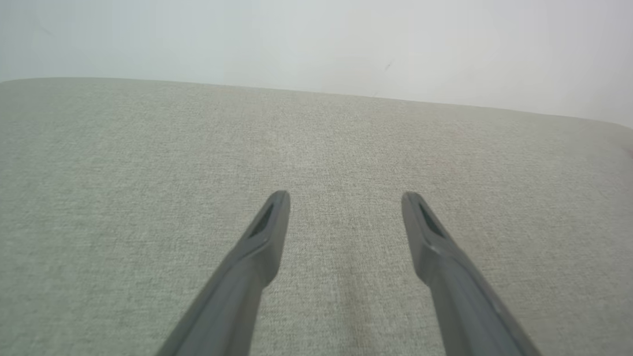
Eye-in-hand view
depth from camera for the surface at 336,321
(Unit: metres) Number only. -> 0.133
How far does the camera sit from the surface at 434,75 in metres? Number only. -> 0.568
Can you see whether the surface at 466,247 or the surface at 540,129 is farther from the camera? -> surface at 540,129
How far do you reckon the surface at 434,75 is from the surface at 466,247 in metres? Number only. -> 0.493
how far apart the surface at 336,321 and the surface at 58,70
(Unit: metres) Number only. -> 0.640
